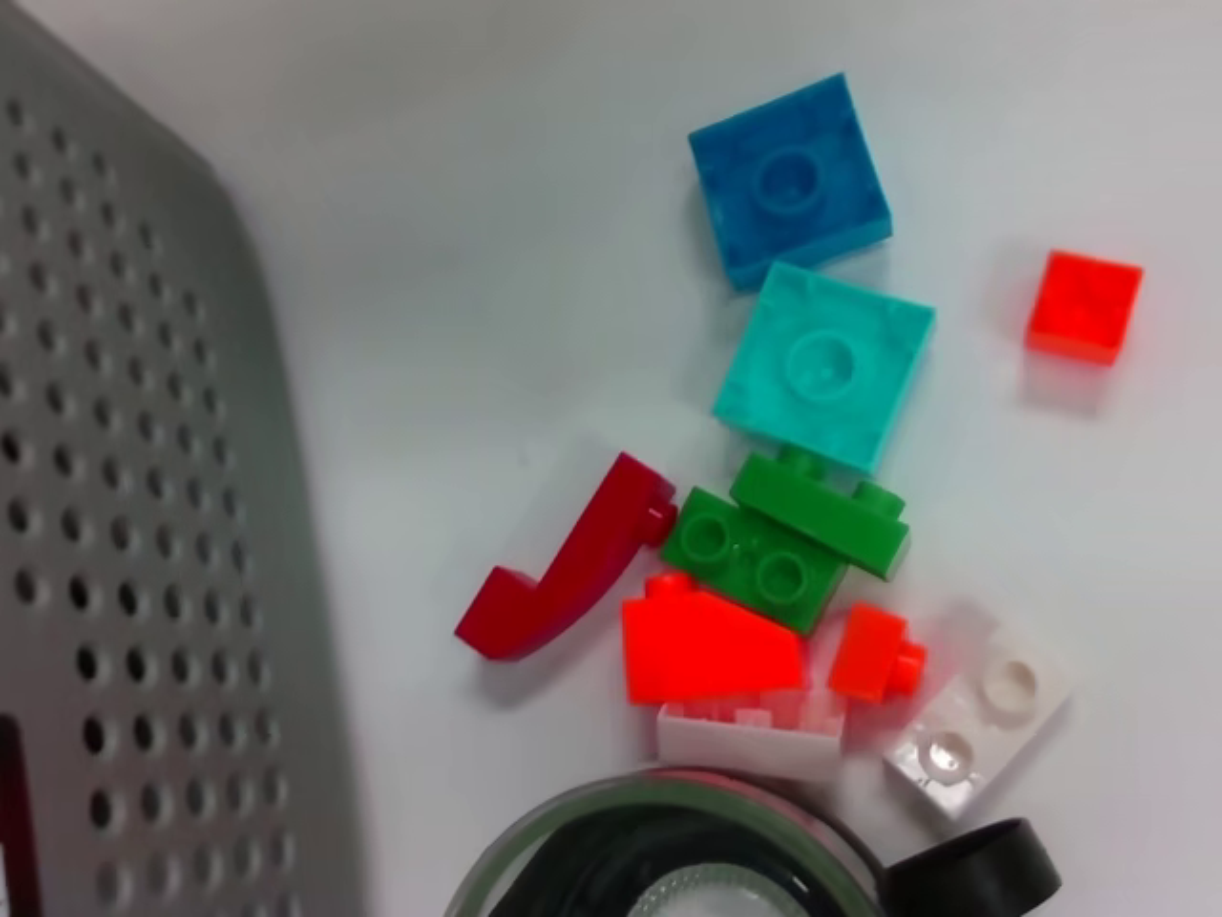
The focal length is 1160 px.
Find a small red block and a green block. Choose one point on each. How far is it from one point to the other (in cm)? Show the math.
Small red block: pixel (1083, 306), depth ≈ 20.3 cm
Green block: pixel (753, 562), depth ≈ 21.1 cm
Offset in the image plane ≈ 7.2 cm
Depth offset = 21.1 - 20.3 = 0.8 cm
Distance = √(offset in the image plane² + depth offset²) = √(7.2² + 0.8²) = 7.2 cm
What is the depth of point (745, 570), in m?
0.211
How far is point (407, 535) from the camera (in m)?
0.244
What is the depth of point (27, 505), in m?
0.165
